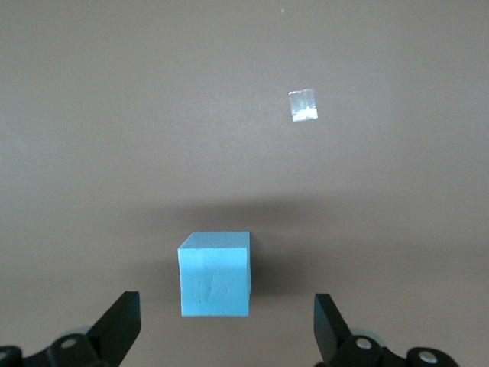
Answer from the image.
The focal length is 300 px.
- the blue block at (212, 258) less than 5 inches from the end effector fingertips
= yep
